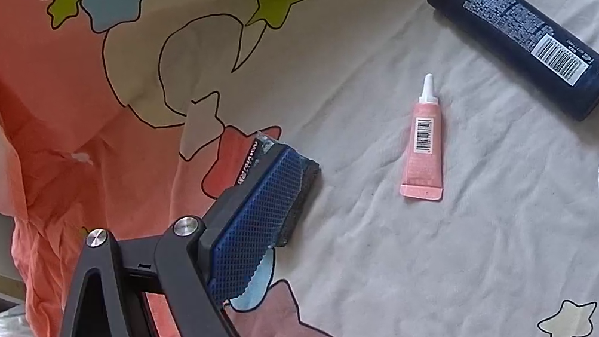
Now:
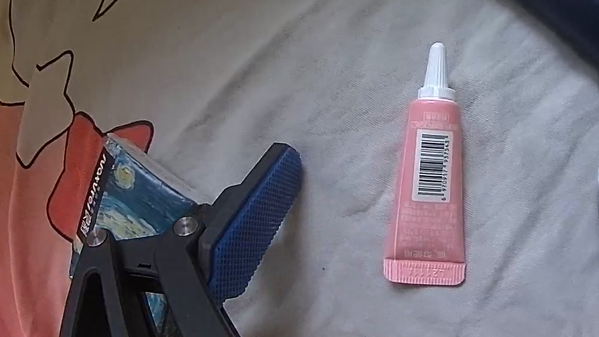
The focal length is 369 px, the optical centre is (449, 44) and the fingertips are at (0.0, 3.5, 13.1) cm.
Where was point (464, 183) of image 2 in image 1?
[442, 144]
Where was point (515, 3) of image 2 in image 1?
[479, 46]
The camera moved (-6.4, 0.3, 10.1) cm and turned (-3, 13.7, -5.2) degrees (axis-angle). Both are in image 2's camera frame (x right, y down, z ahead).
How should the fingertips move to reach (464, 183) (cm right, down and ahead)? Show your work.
In image 1: (442, 144)
Lens distortion: small
Without the rotation = (442, 144) rotated by (3, -13.7, 5.2) degrees = (344, 122)
Shift in x = 344 − 464 = -120 px
Pixels from centre = 344 − 449 = -105 px
Depth = (focal length × move right − pixels from centre × move ahead) / shift = (369 × (-6.4) − (-105) × 10.1) / (-120) = (-2361.6 − (-1060.5)) / (-120) = -1301.1 / (-120) = 10.8 cm
Right of the camera ≈ 0.4 cm
Down from the camera ≈ 4.3 cm
Offset = (right, down, depth) − fingertips = (0.4, 4.3, 10.8) − (0.0, 3.5, 13.1) = (0.4, 0.8, -2.3) cm
Is that point where the fingertips would close? yes
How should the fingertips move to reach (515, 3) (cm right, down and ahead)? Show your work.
In image 1: (479, 46)
Lens distortion: small
Without the rotation = (479, 46) rotated by (3, -13.7, 5.2) degrees = (391, 25)
Shift in x = 391 − 515 = -124 px
Pixels from centre = 391 − 449 = -58 px
Depth = (focal length × move right − pixels from centre × move ahead) / shift = (369 × (-6.4) − (-58) × 10.1) / (-124) = (-2361.6 − (-585.8)) / (-124) = -1775.8 / (-124) = 14.3 cm
Right of the camera = (x − centre x) × depth / focal length = (515 − 449) × 14.3 / 369 = 2.6 cm
Down from the camera = (y − centre y) × depth / focal length = (3 − 44) × 14.3 / 369 = -1.6 cm
Offset = (right, down, depth) − fingertips = (2.6, -1.6, 14.3) − (0.0, 3.5, 13.1) = (2.6, -5.1, 1.2) cm
Is that point where the fingertips would close? no
